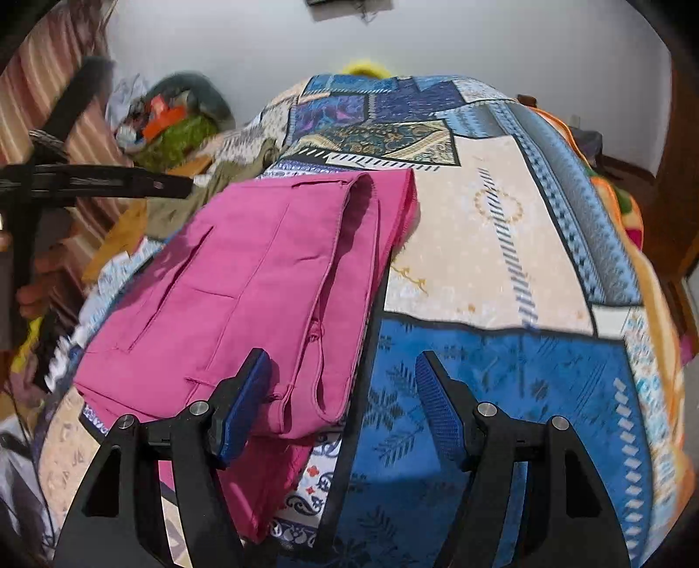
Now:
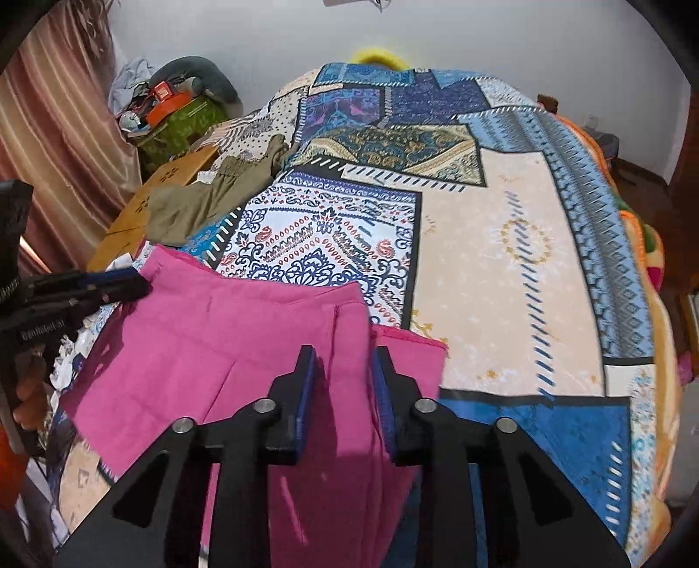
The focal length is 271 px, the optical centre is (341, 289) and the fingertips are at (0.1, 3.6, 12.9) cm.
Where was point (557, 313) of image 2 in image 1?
[534, 261]
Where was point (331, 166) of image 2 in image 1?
[317, 155]
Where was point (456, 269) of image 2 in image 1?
[431, 229]
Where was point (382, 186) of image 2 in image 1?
[363, 168]
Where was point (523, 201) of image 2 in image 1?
[494, 174]
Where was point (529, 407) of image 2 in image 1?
[514, 338]
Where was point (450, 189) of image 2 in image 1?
[426, 169]
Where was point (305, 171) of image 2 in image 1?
[293, 159]
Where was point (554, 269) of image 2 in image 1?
[527, 227]
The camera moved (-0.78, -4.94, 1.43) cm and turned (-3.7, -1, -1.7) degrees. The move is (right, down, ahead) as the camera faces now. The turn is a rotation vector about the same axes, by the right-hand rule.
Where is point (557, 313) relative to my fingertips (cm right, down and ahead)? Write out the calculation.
Same point in image 1: (534, 261)
Lens distortion: too large to triangulate
Depth by eye ≈ 16.3 cm
Right of the camera ≈ 17.2 cm
Down from the camera ≈ 1.9 cm
Offset = (right, down, depth) − fingertips = (17.2, 1.9, 16.3) − (0.1, 3.6, 12.9) = (17.1, -1.7, 3.4) cm
Between the fingers? no
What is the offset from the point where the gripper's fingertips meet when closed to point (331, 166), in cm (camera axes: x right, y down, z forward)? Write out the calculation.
Same point in image 1: (317, 155)
Lens distortion: too large to triangulate
Depth by eye ≈ 27.6 cm
Right of the camera ≈ -1.1 cm
Down from the camera ≈ -13.6 cm
Offset = (right, down, depth) − fingertips = (-1.1, -13.6, 27.6) − (0.1, 3.6, 12.9) = (-1.2, -17.2, 14.7) cm
Between the fingers? no
